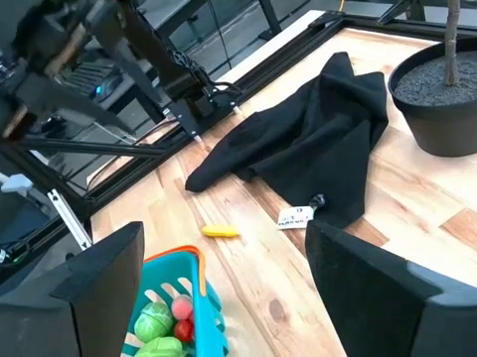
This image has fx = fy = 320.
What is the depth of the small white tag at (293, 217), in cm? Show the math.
True span ≈ 4.7 cm
Edge pixels: (279, 219), (312, 216)
Apparent span = √((312 - 279)² + (219 - 216)²) = 33 px
Depth = focal length × true span / apparent span = 320 × 4.7 / 33 = 45.6 cm
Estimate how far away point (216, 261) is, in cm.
47.8
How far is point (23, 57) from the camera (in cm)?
22.8
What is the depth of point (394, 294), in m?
0.065
